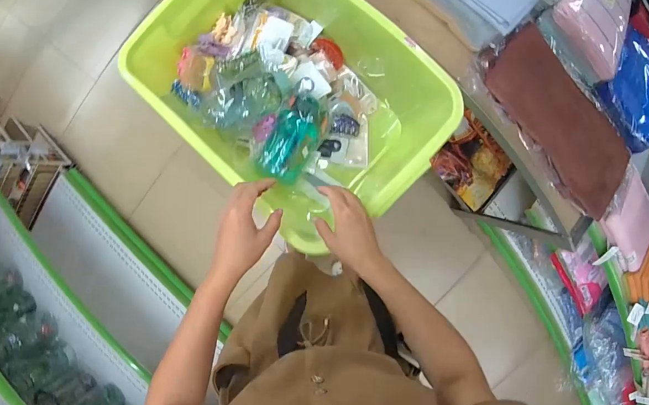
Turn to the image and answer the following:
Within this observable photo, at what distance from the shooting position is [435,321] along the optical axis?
395 mm

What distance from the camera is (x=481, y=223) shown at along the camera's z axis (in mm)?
1194

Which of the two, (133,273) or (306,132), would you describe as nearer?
(306,132)

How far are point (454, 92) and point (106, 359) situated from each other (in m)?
1.106

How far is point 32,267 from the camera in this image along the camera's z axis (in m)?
0.759

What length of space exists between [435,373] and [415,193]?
1064mm

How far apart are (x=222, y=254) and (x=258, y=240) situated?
48 millimetres

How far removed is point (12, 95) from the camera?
4.036 ft

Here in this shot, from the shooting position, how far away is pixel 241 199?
417mm

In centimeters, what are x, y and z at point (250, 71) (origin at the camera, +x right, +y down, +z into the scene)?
(-14.2, -28.0, 67.1)

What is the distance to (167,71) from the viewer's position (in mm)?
648

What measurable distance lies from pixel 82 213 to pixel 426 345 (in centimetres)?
133.8

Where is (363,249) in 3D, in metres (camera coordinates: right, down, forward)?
(0.052, 0.061, 0.448)

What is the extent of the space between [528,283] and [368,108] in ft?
3.022

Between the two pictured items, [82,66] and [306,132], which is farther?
[82,66]

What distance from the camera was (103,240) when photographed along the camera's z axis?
3.667 feet

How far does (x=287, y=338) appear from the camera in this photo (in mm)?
421

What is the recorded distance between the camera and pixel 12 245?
0.758 meters

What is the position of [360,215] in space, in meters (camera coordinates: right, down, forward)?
(0.051, 0.017, 0.474)

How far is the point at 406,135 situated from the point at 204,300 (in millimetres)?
628
